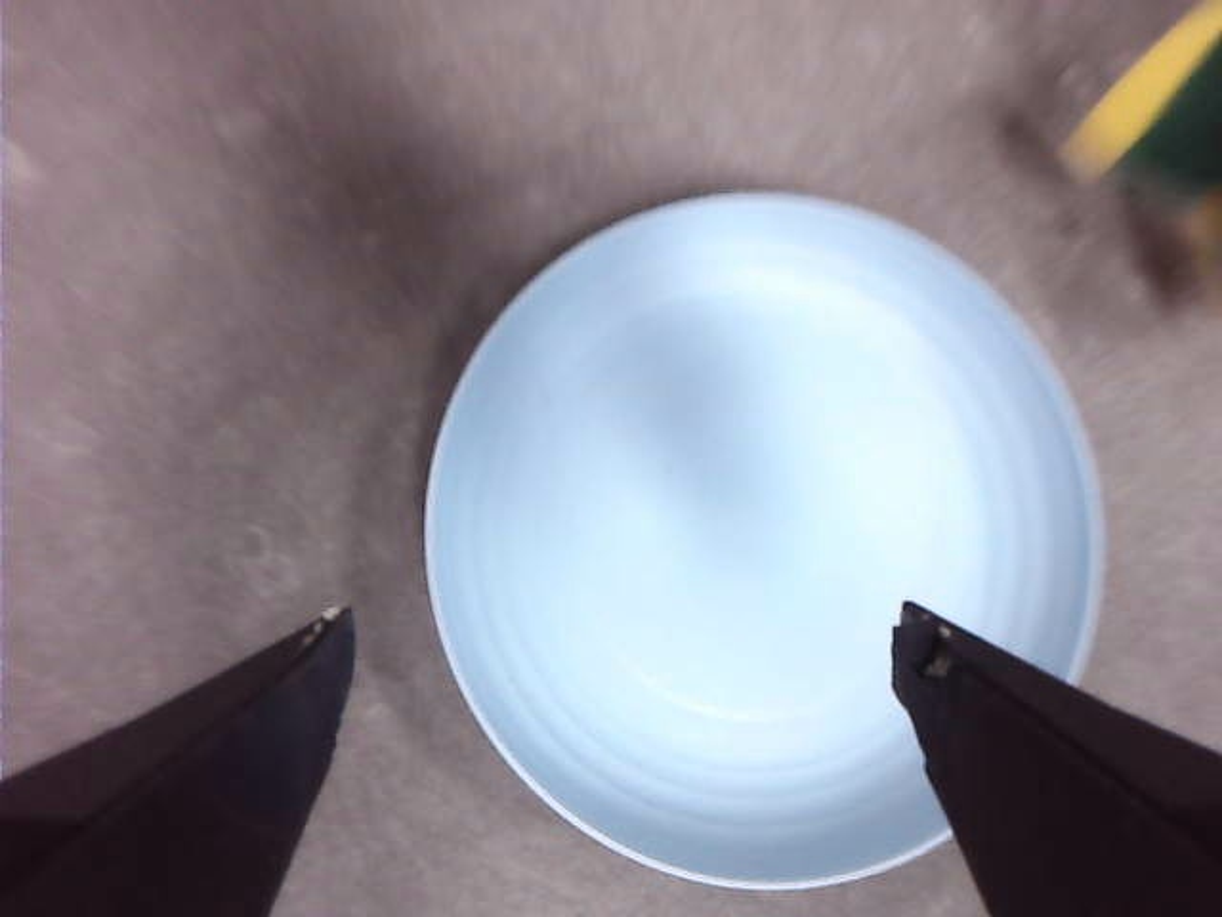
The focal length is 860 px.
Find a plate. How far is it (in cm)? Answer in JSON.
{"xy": [757, 421], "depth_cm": 28.5}
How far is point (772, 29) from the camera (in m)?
0.308
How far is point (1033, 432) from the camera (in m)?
0.284
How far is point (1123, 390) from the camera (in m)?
0.303
